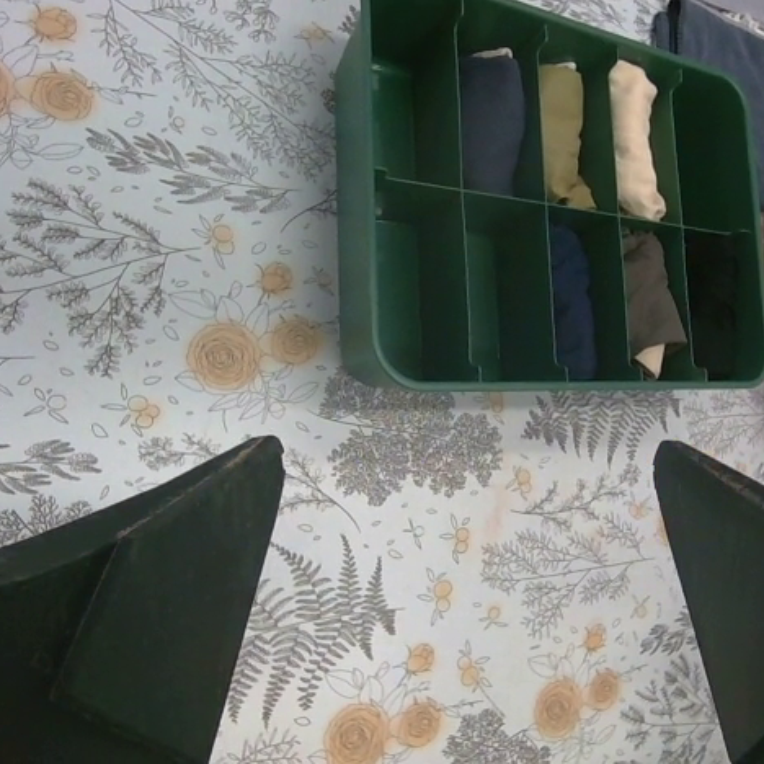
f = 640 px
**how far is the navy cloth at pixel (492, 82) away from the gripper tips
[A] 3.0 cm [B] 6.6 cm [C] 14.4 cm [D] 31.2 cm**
D

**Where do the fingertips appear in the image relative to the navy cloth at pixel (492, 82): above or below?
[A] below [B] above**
A

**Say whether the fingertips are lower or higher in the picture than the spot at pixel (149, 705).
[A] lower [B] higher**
B

